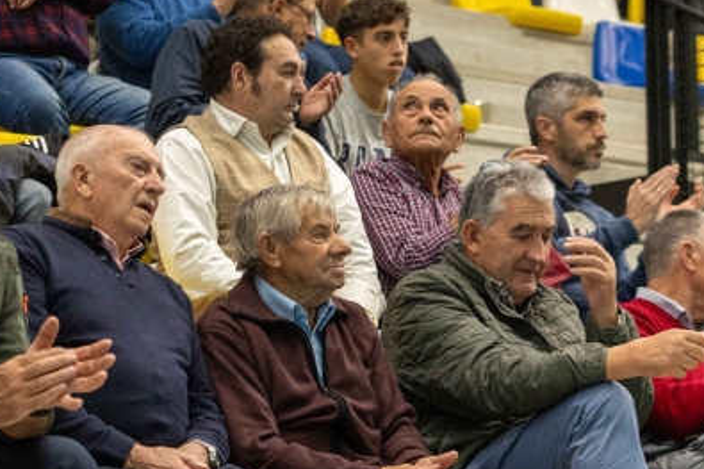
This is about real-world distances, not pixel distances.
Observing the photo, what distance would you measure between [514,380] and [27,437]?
1621 millimetres

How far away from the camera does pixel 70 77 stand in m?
10.3

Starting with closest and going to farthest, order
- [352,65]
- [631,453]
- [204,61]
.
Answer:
[631,453] < [204,61] < [352,65]

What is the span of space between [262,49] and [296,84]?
4.7 inches

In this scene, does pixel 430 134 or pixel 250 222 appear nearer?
pixel 250 222

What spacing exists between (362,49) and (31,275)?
137 inches

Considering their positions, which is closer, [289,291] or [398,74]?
[289,291]

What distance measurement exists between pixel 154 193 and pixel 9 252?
0.93 meters

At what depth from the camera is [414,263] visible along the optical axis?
889 cm

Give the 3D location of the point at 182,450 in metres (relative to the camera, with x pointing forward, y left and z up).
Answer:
(6.65, 0.30, -0.39)

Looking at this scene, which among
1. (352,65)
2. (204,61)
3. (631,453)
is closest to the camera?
(631,453)

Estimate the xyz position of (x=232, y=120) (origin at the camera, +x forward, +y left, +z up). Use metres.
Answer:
(8.86, 0.29, 0.27)

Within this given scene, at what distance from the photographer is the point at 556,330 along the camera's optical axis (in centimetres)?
793

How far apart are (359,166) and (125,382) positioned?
9.21 ft

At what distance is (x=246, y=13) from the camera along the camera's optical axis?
33.5 ft

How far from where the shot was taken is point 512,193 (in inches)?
311

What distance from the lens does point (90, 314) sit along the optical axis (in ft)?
22.6

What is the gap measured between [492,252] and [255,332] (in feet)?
2.65

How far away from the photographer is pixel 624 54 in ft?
48.3

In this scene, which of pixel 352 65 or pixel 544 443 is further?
pixel 352 65

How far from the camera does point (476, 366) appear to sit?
7.44 m

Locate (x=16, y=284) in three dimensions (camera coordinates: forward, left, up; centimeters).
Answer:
(636, 58, -9)

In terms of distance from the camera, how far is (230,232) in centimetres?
849
